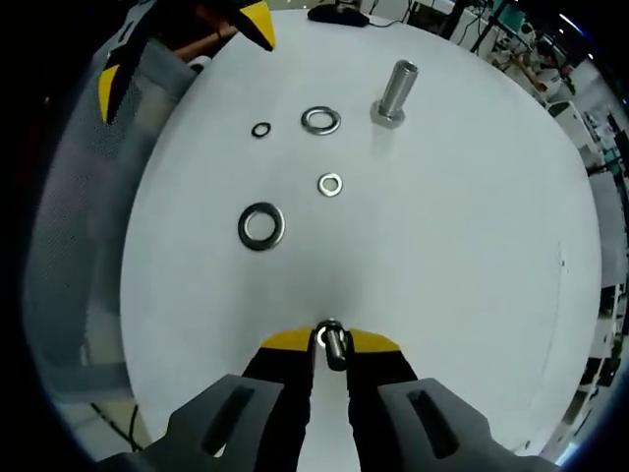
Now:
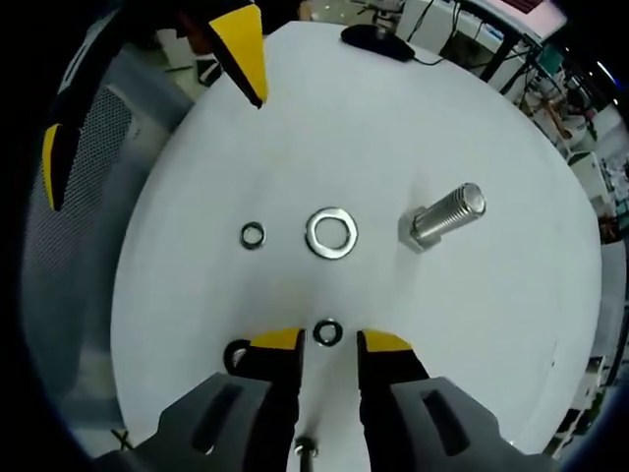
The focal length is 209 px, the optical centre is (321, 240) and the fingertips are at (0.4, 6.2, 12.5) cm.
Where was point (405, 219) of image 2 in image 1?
[374, 106]
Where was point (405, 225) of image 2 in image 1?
[374, 109]
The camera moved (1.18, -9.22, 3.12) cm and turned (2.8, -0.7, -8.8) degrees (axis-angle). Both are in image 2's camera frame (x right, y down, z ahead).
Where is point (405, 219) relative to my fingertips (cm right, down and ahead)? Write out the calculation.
Match in image 1: (374, 106)
Lens distortion: too large to triangulate
Depth by eye ≈ 14.7 cm
Right of the camera ≈ 6.2 cm
Down from the camera ≈ -1.6 cm
From the fingertips = (right, down, depth) - fingertips = (6.2, -1.6, 14.7) - (0.4, 6.2, 12.5) = (5.8, -7.8, 2.2) cm
Between the fingers? no
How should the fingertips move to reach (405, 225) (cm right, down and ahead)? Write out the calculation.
Match in image 1: (374, 109)
Lens distortion: too large to triangulate
Depth by eye ≈ 14.6 cm
Right of the camera ≈ 6.2 cm
Down from the camera ≈ -1.1 cm
From the fingertips = (right, down, depth) - fingertips = (6.2, -1.1, 14.6) - (0.4, 6.2, 12.5) = (5.8, -7.3, 2.1) cm
Between the fingers? no
